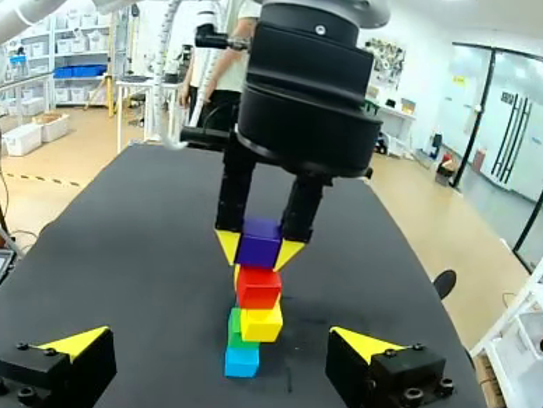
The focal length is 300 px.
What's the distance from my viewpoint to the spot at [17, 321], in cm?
I'd say 22.7 cm.
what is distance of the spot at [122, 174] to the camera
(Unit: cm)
58.2 cm.
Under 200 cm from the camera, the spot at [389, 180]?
No.
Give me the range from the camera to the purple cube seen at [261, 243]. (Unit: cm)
22.8 cm from the camera.
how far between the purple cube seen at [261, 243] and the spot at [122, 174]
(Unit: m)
0.482 m
